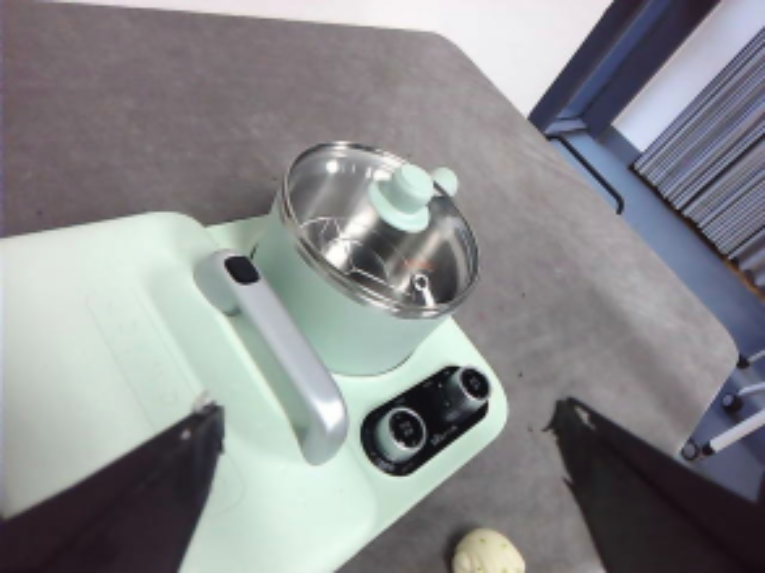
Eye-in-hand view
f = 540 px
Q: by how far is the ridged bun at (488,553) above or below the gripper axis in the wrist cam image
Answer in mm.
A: 255 mm down
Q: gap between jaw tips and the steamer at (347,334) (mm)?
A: 244 mm
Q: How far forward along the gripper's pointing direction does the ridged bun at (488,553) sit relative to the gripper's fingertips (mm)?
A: 204 mm
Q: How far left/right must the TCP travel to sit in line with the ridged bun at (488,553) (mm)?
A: 70 mm to the right
